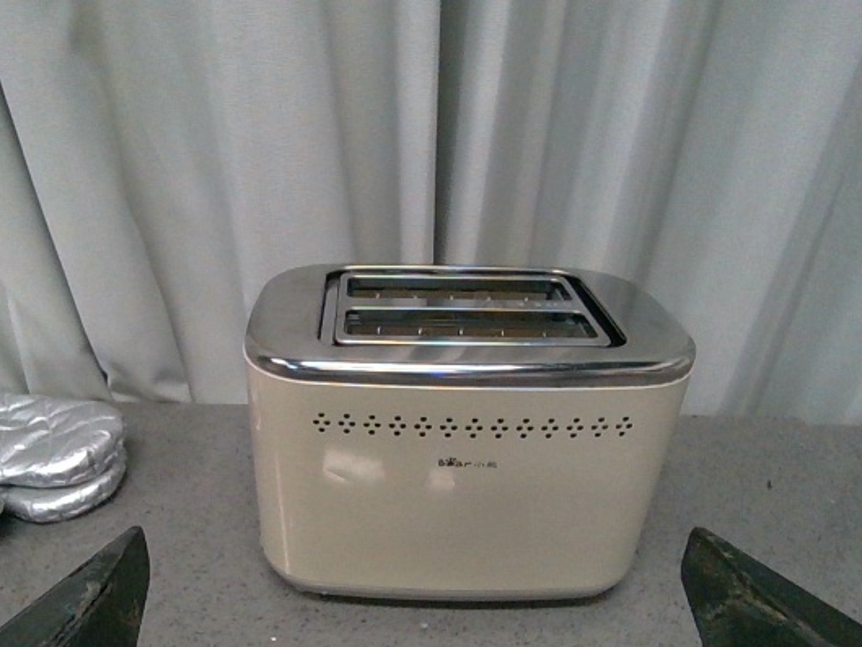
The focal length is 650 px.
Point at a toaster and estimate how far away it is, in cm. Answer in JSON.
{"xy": [463, 473], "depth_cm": 36.2}
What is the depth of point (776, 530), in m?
0.496
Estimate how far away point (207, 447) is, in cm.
58.3
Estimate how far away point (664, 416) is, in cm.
35.0
